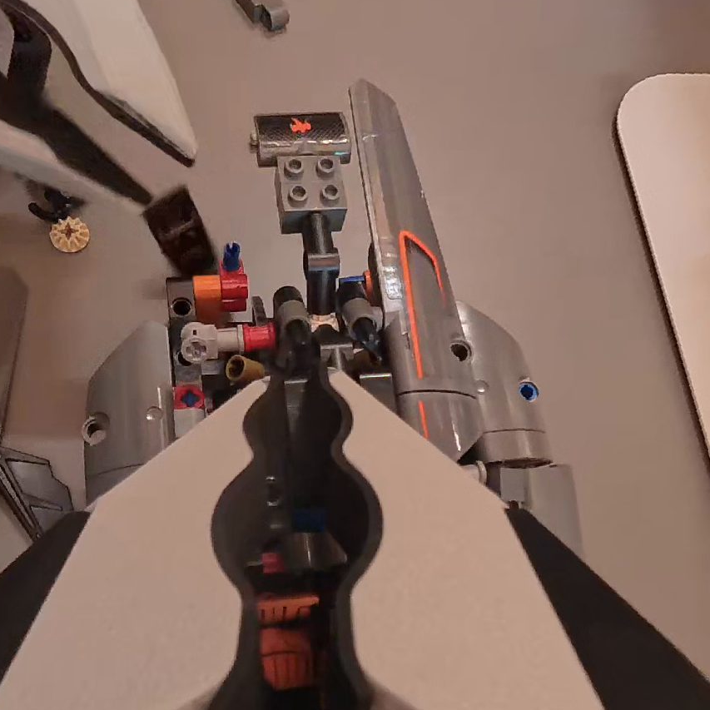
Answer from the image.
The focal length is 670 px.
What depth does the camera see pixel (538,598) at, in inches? 3.1 inches
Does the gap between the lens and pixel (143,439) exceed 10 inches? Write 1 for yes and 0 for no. 0
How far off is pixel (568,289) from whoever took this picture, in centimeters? 25.6 centimeters
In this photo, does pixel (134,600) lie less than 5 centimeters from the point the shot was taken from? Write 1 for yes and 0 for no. 0
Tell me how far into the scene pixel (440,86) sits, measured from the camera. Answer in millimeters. 286 millimeters
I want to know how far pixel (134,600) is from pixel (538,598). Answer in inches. 1.9 inches
